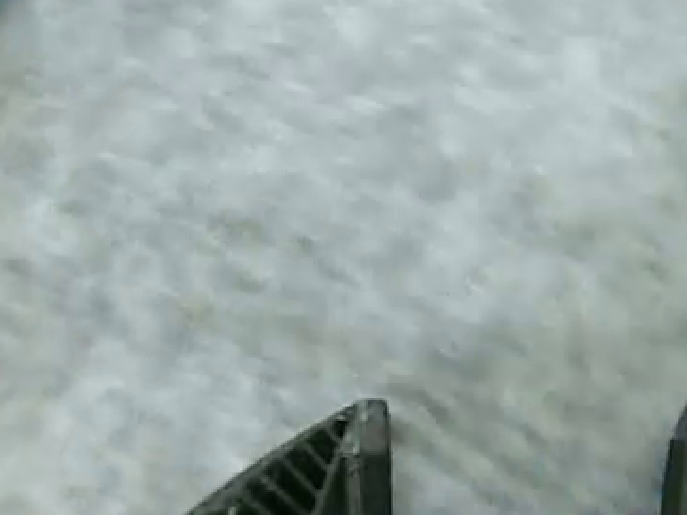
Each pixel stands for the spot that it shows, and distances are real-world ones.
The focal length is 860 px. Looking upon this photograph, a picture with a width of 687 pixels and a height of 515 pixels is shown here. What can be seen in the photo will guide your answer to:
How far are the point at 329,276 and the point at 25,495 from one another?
0.178 feet

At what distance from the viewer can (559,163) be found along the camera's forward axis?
12.7 cm

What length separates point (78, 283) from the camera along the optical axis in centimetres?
12.7

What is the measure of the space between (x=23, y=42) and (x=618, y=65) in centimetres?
8.4

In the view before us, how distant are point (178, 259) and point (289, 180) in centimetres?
2.0

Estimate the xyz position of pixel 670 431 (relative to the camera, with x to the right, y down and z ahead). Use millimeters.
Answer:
(52, 27, 131)

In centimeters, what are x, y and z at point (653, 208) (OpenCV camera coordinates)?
(4.7, -0.8, 12.8)

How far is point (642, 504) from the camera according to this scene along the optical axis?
0.132 meters

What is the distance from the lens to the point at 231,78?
0.126m

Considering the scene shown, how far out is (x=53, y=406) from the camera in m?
0.129

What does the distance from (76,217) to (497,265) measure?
2.41 inches

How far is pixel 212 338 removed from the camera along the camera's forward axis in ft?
0.421

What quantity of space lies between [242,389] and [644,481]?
65 millimetres

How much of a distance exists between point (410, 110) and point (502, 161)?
0.051 feet

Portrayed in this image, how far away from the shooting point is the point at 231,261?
127 millimetres

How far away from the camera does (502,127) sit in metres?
0.126

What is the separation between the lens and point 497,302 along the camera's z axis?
12.9 cm

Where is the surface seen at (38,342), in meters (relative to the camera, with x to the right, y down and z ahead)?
(-0.043, 0.012, 0.128)
